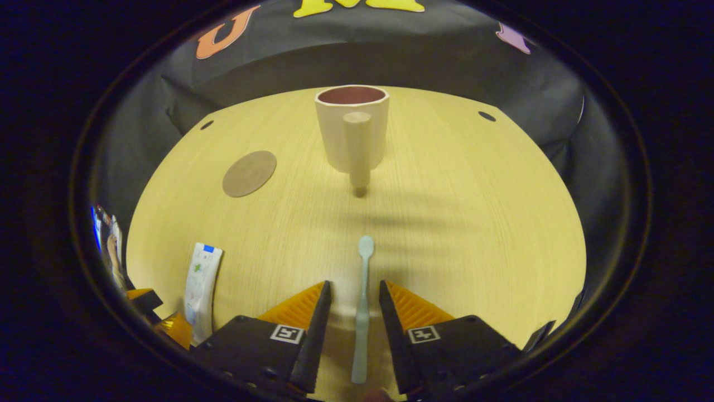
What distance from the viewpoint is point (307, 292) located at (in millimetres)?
120

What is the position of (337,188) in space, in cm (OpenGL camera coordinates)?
(-2.5, 2.3, -21.3)

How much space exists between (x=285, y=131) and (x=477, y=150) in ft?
1.163

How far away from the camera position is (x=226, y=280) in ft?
0.476

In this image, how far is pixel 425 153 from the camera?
0.815ft

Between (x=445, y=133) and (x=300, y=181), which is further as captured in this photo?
(x=445, y=133)

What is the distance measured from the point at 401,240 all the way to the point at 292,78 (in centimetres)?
58.2

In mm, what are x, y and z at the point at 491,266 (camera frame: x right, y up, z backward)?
(151, -78, -151)

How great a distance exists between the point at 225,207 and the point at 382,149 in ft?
0.760

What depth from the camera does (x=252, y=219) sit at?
7.46 inches

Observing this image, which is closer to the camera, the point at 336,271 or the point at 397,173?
the point at 336,271

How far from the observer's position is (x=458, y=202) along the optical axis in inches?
7.82

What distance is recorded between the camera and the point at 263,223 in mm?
186

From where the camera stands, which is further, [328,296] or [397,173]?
[397,173]

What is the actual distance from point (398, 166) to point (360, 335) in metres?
0.228

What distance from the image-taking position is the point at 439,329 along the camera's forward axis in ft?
0.198

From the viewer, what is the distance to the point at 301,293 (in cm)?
11.7

